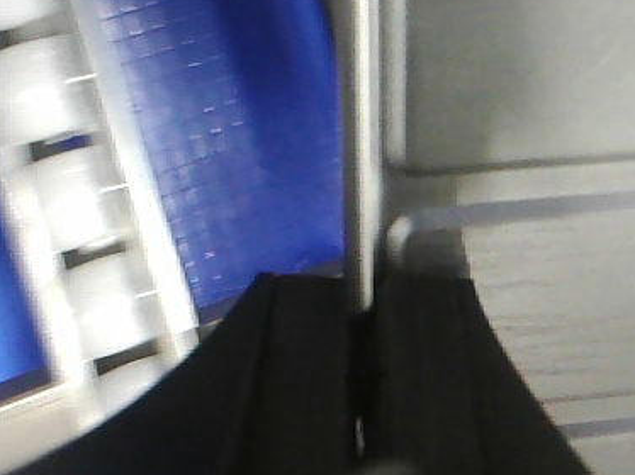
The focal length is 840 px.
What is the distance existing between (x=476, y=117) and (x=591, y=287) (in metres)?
0.040

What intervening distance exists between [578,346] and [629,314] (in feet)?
0.034

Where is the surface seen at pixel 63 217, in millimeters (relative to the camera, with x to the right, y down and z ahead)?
(-77, -6, 257)

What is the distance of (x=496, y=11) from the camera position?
112 mm

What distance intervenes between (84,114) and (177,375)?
17.9 centimetres

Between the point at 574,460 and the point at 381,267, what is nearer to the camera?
the point at 574,460

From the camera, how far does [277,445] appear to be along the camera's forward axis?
8.2 centimetres

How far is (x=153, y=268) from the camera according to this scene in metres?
0.253

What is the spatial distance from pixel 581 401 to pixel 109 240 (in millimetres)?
155

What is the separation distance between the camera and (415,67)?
0.113 meters

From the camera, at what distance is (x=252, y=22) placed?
0.737 metres

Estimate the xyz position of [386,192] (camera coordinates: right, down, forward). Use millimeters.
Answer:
(10, -6, 118)

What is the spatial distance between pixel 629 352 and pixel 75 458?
0.347 ft

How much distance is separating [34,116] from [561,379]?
176 millimetres

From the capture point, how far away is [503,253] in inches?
5.18

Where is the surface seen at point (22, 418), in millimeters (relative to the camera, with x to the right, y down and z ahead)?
(-90, 55, 267)

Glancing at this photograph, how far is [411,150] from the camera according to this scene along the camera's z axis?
4.70 inches

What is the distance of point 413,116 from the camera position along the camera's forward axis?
117 millimetres

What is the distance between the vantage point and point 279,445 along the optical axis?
82 mm

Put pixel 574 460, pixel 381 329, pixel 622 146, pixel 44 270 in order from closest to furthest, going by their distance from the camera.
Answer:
pixel 574 460 < pixel 381 329 < pixel 622 146 < pixel 44 270

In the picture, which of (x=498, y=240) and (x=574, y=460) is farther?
(x=498, y=240)

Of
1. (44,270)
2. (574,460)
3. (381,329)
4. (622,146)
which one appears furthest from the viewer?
(44,270)

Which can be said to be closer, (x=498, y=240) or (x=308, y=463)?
(x=308, y=463)
